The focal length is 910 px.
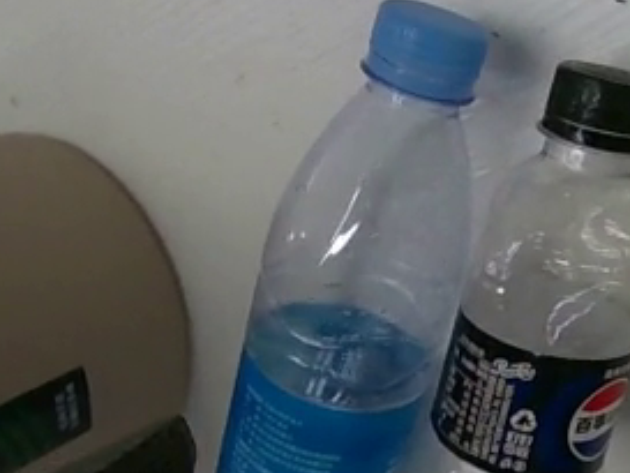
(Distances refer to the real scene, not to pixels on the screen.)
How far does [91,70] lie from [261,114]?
8.8 centimetres

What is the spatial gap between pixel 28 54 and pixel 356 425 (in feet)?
0.75

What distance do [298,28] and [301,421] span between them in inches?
5.33

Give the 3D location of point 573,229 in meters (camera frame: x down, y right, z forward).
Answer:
(-0.002, 0.068, 0.232)

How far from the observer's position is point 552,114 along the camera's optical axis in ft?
0.77

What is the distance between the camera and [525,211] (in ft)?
0.78

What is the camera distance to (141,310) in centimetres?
37.3

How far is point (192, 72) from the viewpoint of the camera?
0.36 m

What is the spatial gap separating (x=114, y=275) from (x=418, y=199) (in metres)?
0.15

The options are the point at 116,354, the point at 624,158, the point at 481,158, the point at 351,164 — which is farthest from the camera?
the point at 116,354

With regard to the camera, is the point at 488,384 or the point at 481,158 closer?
the point at 488,384

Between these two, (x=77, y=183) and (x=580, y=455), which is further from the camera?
(x=77, y=183)

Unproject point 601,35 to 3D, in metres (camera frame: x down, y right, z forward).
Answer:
(-0.059, 0.083, 0.260)

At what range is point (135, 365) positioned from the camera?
37.0 centimetres

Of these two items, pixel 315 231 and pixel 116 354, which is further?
pixel 116 354

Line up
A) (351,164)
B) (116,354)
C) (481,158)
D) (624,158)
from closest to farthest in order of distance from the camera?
1. (624,158)
2. (351,164)
3. (481,158)
4. (116,354)

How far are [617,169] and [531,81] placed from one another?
2.24 inches

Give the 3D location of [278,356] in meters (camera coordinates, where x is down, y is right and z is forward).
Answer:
(0.037, -0.011, 0.283)

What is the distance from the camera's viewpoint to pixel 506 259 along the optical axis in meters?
0.24

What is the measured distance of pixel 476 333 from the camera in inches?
9.54

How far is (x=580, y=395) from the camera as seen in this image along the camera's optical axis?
0.23 metres

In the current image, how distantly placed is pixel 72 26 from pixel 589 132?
0.24m

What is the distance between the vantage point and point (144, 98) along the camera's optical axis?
380mm
